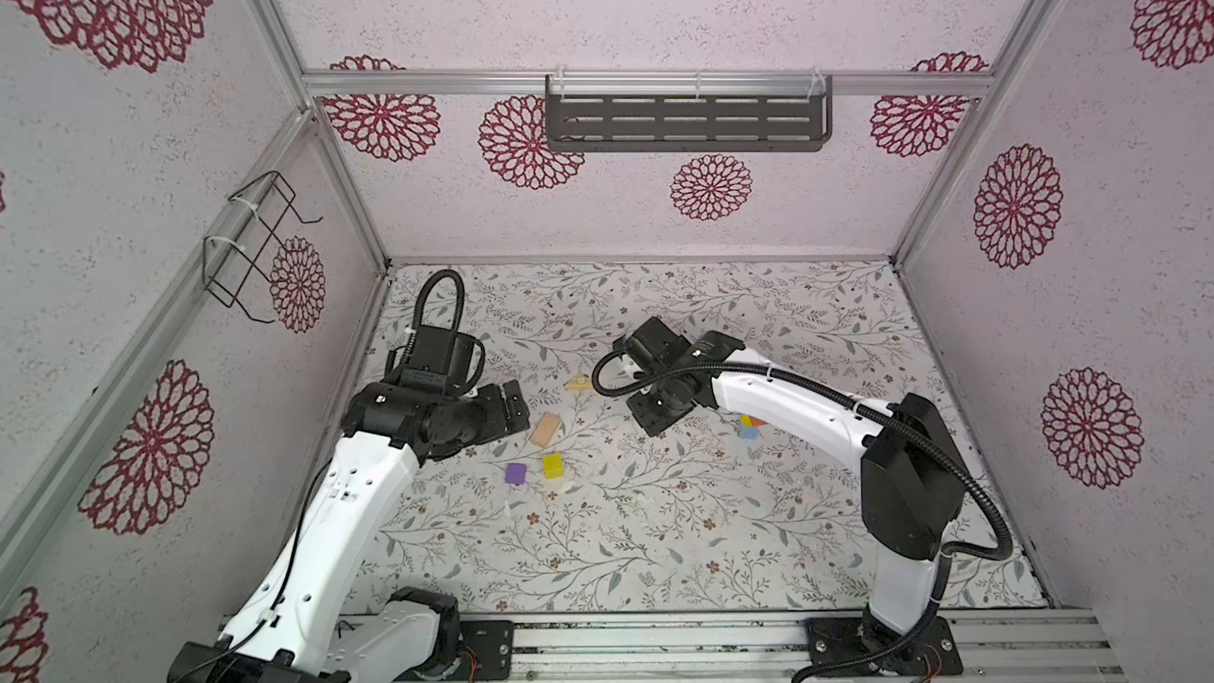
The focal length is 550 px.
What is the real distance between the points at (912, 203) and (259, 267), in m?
1.223
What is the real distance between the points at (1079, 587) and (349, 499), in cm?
98.9
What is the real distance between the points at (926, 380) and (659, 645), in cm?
68.3
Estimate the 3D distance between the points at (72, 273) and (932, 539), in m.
0.879
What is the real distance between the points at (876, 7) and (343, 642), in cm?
110.2
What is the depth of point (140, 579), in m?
0.651
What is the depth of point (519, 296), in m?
1.180
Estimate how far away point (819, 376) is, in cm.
104.7
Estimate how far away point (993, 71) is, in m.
0.941
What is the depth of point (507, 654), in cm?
74.6
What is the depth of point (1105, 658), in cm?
75.4
